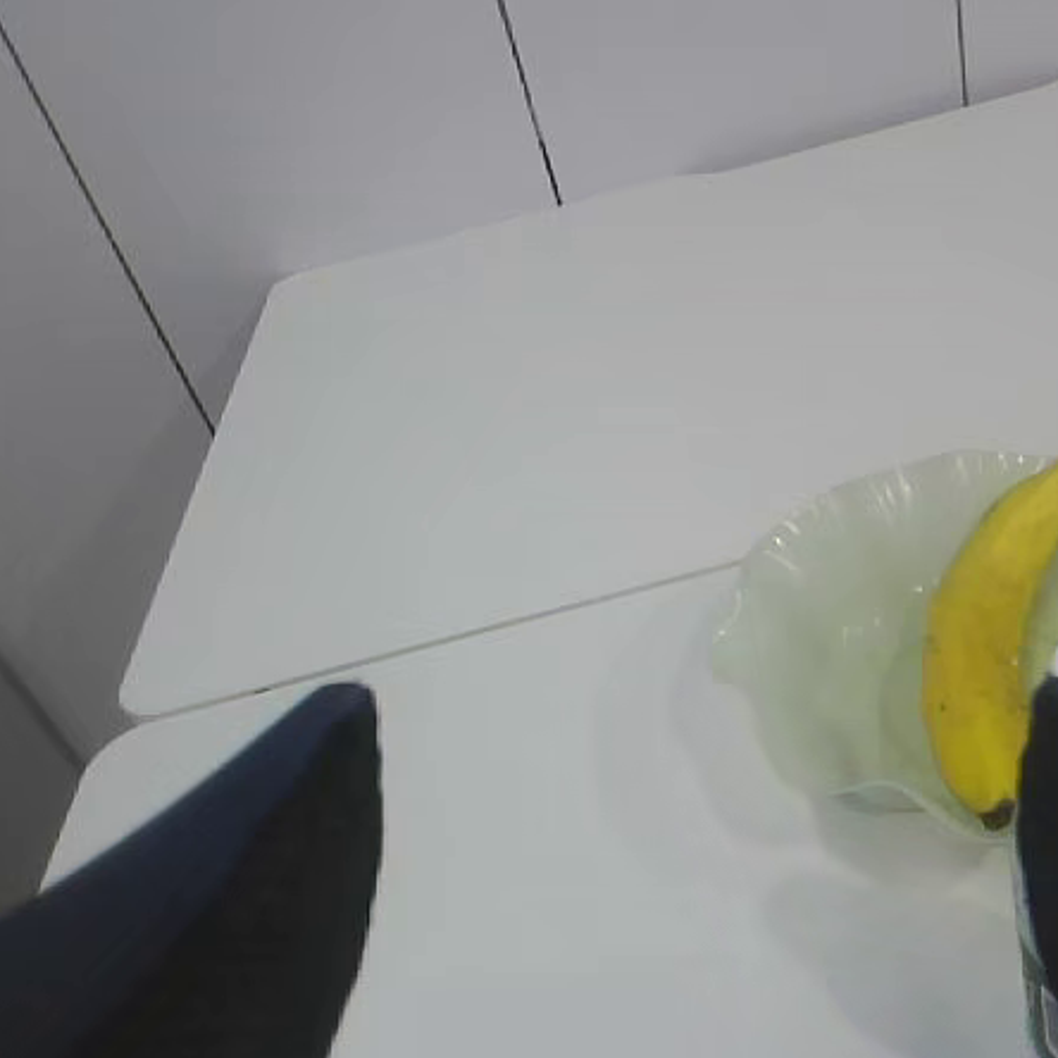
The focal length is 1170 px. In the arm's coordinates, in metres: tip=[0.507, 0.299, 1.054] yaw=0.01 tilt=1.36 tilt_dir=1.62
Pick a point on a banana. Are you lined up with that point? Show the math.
Banana: pixel (985, 601)
Where the gripper would land if it went straight down: below the picture
Gap right in the picture ≈ 0.084 m
Gap up in the picture ≈ 0.290 m
Picture right, in the arm's axes = (cos(yaw), sin(yaw)) = (cos(0.01), sin(0.01)) = (1.000, 0.010)
Picture up, in the arm's axes = (-sin(yaw), cos(yaw)) = (-0.010, 1.000)
Move = gap right * picture right + gap up * picture up = 0.084 * (1.000, 0.010) + 0.290 * (-0.010, 1.000) = (0.081, 0.291) m
Target = tip + move = (0.507, 0.299) + (0.081, 0.291) = (0.588, 0.590) m
Length of the move = sqrt(0.081^2 + 0.291^2) = 0.302 m
Lined up (within 0.02 m)? 0.302 >= 0.02, so no
